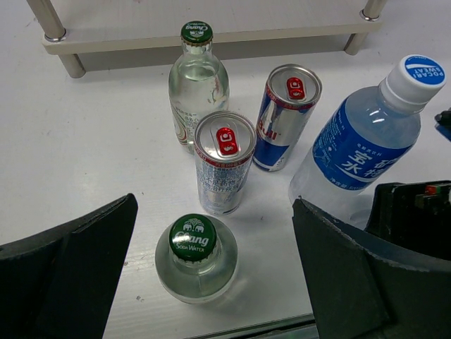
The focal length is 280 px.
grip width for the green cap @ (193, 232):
1.0 inches
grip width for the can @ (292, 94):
1.9 inches
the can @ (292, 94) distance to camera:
10.0 inches
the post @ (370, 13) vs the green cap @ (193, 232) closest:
The green cap
